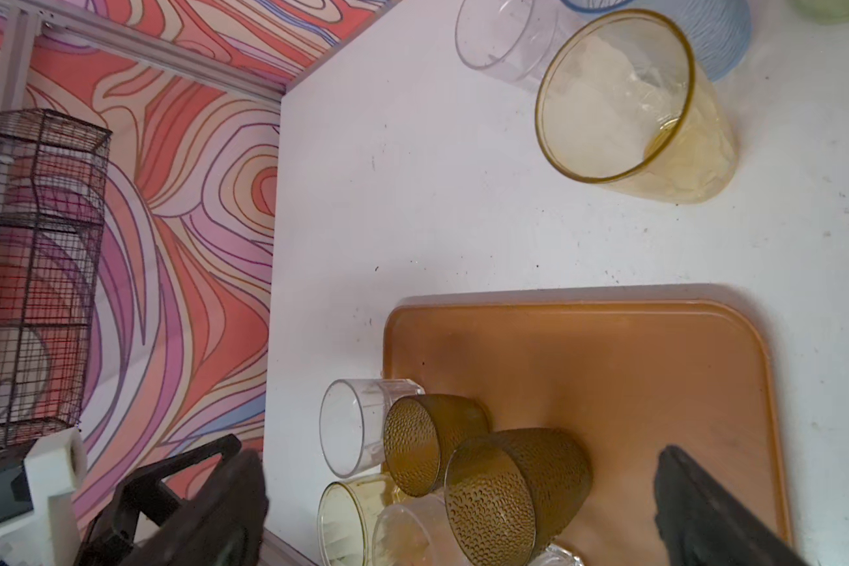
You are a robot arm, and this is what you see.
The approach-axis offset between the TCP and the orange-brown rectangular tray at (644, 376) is 174 mm.
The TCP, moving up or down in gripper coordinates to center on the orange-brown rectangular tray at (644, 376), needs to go 150 mm down.
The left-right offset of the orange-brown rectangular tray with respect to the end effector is 143 mm to the right.
